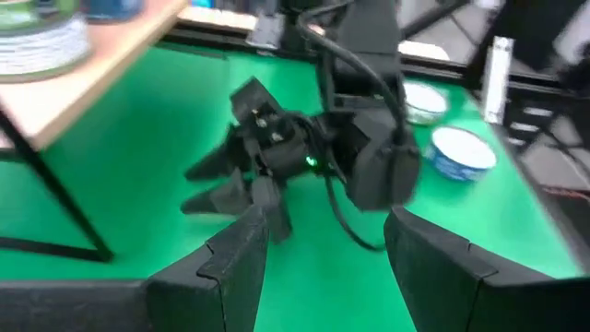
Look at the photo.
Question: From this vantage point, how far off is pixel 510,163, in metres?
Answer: 0.451 m

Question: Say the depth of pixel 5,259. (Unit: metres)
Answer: 0.258 m

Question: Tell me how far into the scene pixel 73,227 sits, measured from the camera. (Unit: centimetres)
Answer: 28.7 cm

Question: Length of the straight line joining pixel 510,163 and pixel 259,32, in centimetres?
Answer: 49.1 cm

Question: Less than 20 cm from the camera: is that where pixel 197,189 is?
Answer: No

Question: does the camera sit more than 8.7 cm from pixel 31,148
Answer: Yes

